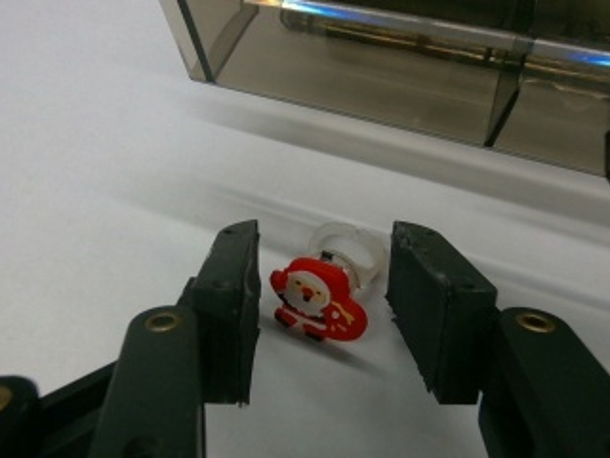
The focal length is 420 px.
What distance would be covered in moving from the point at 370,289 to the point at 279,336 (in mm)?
28

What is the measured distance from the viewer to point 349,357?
0.344ft

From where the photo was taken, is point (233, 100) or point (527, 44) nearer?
point (527, 44)

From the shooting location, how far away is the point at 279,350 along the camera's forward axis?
10.6cm

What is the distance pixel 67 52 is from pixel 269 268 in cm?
13.6

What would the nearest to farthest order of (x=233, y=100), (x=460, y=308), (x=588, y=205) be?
(x=460, y=308) < (x=588, y=205) < (x=233, y=100)

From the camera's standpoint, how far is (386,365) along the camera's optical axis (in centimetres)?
10.4

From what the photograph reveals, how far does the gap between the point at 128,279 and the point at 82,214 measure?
0.030 m

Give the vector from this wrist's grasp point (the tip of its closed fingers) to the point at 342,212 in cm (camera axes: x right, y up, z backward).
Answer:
(0.6, 1.1, -1.4)

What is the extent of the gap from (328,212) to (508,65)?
64 millimetres

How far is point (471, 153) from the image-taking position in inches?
5.42

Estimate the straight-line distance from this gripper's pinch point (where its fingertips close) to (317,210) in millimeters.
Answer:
19

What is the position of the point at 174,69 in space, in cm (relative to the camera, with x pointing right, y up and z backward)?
(-5.2, 6.4, -16.3)

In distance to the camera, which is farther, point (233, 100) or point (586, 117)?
point (233, 100)

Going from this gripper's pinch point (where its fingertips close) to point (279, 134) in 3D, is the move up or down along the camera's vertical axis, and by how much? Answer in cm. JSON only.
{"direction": "up", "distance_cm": 3.9}

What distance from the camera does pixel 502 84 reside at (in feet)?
0.265

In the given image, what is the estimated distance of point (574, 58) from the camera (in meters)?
0.072

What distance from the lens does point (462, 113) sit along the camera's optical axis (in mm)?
91

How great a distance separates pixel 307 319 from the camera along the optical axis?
101 millimetres

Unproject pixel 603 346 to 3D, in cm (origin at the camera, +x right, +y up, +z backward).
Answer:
(7.4, -2.9, -10.5)

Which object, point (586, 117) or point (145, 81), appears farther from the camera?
point (145, 81)

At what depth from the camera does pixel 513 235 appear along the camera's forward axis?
121 millimetres

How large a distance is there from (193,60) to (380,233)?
0.230 ft

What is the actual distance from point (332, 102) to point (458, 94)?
2.9 centimetres

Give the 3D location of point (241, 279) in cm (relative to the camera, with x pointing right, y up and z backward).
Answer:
(-1.1, -0.9, -7.0)

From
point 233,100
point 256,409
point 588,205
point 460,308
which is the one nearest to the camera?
point 460,308

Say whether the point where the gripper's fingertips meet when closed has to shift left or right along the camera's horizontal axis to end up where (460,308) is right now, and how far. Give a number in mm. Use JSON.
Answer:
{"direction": "right", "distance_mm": 20}
